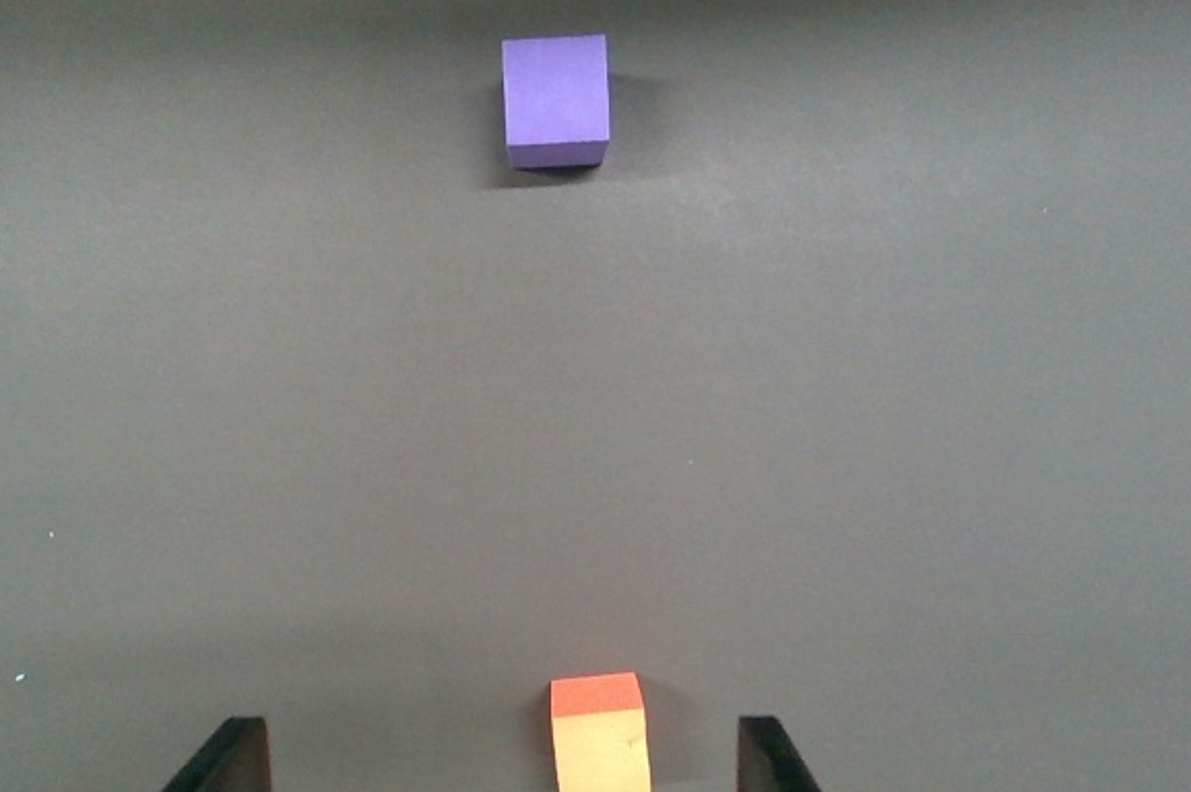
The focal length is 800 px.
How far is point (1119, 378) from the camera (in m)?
0.54
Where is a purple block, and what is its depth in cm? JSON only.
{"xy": [556, 77], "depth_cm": 47.2}
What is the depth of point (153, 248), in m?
0.54
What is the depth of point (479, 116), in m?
0.53
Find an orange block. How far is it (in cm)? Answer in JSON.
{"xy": [601, 749], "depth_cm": 51.7}
